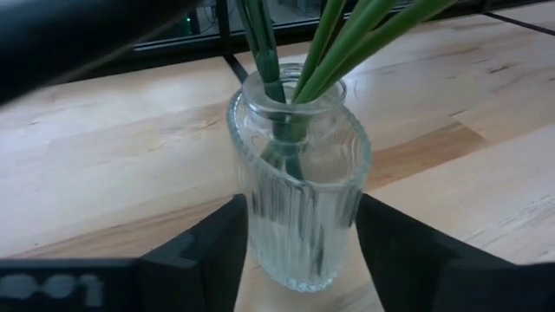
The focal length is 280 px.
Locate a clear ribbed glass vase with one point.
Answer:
(298,208)

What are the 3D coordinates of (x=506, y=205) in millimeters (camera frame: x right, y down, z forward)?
(132, 27, 161)

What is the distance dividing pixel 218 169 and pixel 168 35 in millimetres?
196

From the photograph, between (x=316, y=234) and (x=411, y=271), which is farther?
(x=316, y=234)

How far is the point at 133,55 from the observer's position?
280 millimetres

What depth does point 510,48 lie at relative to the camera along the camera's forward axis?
33.2 cm

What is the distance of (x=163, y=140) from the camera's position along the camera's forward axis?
0.664ft

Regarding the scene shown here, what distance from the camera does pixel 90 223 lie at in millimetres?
151

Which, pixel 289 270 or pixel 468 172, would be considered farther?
pixel 468 172

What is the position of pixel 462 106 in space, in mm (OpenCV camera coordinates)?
(157, -45, 239)

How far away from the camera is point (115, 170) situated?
0.593 ft

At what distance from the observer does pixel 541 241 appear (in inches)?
5.66

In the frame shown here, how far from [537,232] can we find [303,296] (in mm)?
130

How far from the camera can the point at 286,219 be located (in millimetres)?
106

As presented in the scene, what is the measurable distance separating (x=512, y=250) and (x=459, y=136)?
0.094 meters

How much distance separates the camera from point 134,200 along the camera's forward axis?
16.3 centimetres

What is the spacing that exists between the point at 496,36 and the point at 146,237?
0.459 m
